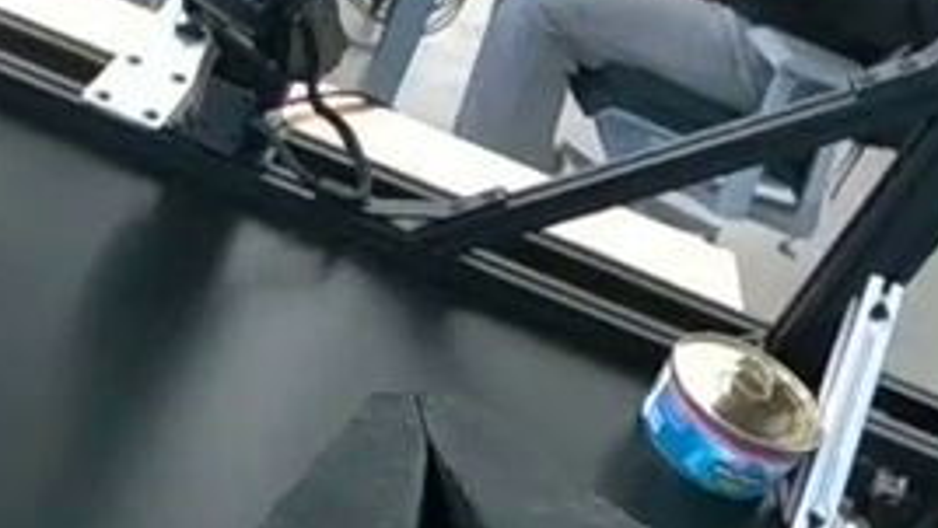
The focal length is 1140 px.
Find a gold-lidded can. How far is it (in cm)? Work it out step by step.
Pixel: (729, 410)
Edges: (665, 363), (788, 466)
Size in the image = √((788 − 665)² + (466 − 363)²) = 160 px
Real size ≈ 8.1 cm
Distance from the camera = focal length × real size ÷ size in the image = 1140 × 8.1 ÷ 160 = 57.7 cm
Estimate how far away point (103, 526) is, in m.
0.458
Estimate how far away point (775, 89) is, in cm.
196.3
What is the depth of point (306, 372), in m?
0.574
